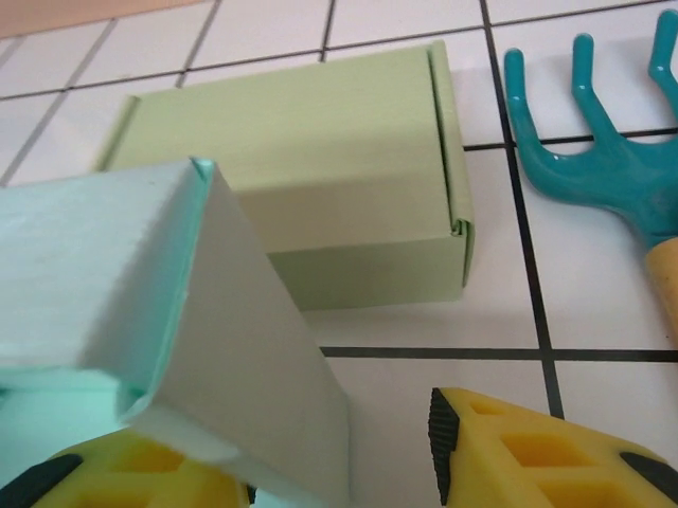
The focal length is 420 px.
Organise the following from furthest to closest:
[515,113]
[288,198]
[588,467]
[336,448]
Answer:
1. [515,113]
2. [288,198]
3. [336,448]
4. [588,467]

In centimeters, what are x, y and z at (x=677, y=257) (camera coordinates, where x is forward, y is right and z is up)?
(13.1, 10.7, 0.0)

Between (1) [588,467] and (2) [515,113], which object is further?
(2) [515,113]

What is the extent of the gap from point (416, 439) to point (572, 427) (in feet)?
0.233

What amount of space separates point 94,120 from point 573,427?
0.316m

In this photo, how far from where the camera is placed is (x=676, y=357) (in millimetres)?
130

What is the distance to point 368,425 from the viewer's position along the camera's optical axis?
0.138m

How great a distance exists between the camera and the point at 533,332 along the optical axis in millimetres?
143

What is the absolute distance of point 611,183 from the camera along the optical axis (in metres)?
0.161

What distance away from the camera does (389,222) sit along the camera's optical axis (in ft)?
0.431

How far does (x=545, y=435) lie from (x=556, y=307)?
0.088 metres

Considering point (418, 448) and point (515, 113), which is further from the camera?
point (515, 113)

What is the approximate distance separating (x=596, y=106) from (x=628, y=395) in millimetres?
127

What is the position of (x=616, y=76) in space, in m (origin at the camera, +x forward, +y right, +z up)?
(0.200, 0.134, 0.088)

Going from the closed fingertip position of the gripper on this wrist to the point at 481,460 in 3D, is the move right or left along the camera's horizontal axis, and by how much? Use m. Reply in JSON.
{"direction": "right", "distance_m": 0.021}

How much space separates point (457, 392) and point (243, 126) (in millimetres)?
136

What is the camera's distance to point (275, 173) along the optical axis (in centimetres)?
15.4

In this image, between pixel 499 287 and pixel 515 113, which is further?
pixel 515 113

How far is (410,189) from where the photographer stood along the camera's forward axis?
0.136 metres

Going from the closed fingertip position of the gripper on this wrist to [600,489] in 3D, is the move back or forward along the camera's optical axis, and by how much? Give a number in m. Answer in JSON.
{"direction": "back", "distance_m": 0.036}

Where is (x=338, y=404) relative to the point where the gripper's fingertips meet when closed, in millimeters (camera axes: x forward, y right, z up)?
(36, -2, -11)

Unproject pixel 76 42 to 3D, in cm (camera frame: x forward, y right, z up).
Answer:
(35.2, -22.3, 18.4)

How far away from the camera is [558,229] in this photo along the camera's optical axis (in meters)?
0.162

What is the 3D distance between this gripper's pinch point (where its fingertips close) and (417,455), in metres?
0.051

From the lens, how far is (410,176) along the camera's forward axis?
14.0 centimetres

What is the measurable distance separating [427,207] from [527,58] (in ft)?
0.482

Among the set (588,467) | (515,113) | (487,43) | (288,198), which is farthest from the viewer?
(487,43)
